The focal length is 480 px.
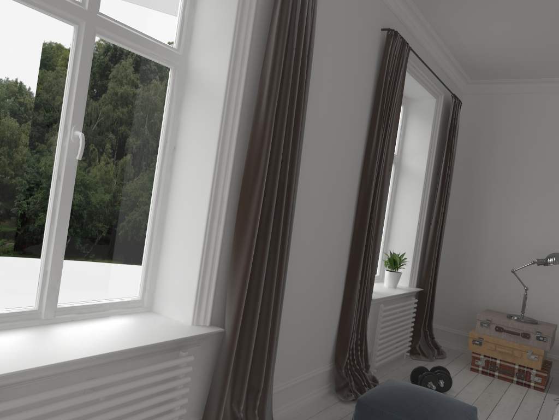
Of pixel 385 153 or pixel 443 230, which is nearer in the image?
pixel 385 153

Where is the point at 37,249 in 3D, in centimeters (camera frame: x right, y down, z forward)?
(-99, 16, 198)

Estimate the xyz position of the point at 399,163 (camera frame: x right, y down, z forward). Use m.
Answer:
(1.27, -0.49, 5.09)

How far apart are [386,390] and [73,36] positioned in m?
2.29

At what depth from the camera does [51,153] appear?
197 cm

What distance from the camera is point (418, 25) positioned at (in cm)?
409

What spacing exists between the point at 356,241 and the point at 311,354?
0.87 metres

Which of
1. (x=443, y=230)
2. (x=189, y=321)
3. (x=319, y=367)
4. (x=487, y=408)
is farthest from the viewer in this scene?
(x=443, y=230)

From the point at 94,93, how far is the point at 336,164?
65.6 inches

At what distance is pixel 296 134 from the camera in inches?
99.8

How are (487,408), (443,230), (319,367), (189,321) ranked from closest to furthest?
(189,321), (319,367), (487,408), (443,230)

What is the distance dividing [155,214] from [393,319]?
292 cm

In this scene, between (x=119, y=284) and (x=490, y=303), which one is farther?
(x=490, y=303)

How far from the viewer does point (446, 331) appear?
18.0ft

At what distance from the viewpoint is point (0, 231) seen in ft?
6.06

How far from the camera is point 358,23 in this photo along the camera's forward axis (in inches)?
128

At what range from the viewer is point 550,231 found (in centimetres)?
501

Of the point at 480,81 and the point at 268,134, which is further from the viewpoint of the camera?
the point at 480,81

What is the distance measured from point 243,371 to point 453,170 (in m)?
4.08

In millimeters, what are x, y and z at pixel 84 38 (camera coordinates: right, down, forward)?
(-802, -705, 1994)

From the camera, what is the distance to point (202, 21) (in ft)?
7.96

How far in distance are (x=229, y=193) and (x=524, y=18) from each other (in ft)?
9.66

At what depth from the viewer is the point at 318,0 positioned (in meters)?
2.82
